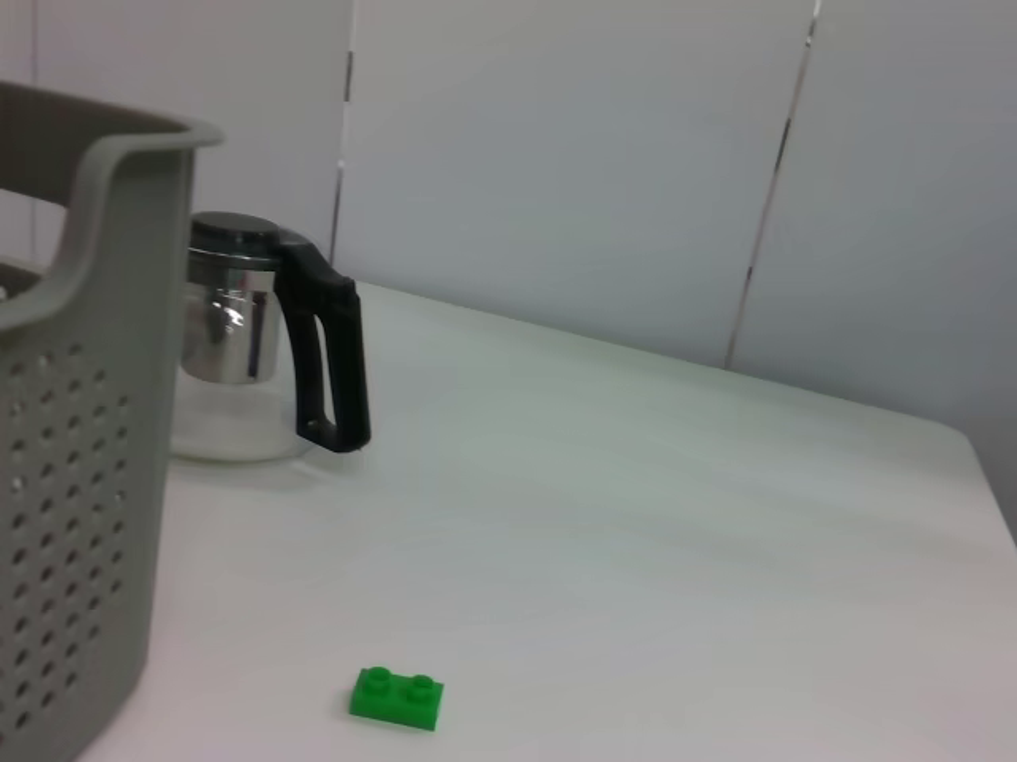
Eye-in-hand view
What's smaller in real life, the black handle at (312, 292) or the small green block at (386, 697)? The small green block
Toward the small green block at (386, 697), how far does the black handle at (312, 292) need to go in each camera direction: left/right, up/down, forward/back? 0.052 m right, 0.158 m down and 0.131 m back
